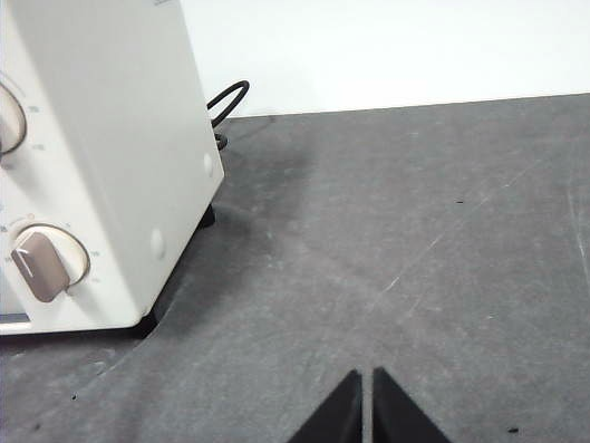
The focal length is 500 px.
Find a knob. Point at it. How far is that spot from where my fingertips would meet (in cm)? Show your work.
Where the fingertips would meet: pixel (368, 385), depth ≈ 12.3 cm
Knob: pixel (49, 258), depth ≈ 25.2 cm
Forward = object depth − fingertip depth = 25.2 − 12.3 = 12.9 cm
Right of the fingertips ≈ -15.8 cm
Down from the fingertips ≈ -3.3 cm
Distance = √(forward² + right² + down²) = √(12.9² + (-15.8)² + (-3.3)²) = 20.7 cm
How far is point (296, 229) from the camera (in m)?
0.426
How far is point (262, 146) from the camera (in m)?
0.594
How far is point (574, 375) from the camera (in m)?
0.270
